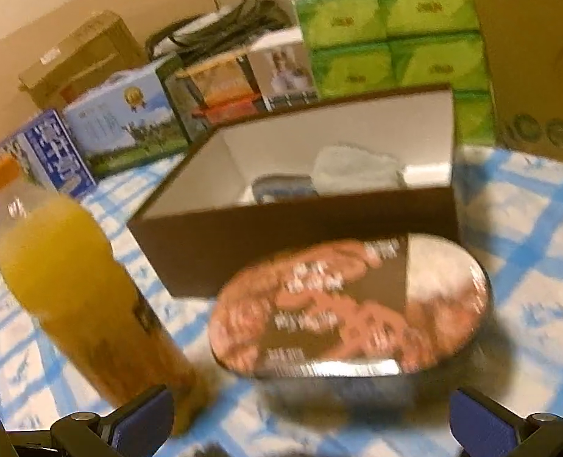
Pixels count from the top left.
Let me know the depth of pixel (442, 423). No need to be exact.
That's 303 millimetres.
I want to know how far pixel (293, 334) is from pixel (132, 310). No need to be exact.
130 millimetres or so.
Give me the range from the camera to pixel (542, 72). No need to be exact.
454 millimetres.
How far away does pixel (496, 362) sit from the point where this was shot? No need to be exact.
Pixel (496, 362) sits about 326 millimetres away.
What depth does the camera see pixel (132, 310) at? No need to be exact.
344 millimetres.
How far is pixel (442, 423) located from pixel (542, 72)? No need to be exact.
Roughly 413 millimetres in a straight line.
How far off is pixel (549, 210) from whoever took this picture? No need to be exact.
Pixel (549, 210) sits about 440 millimetres away.
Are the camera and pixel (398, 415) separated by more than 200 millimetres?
Yes.
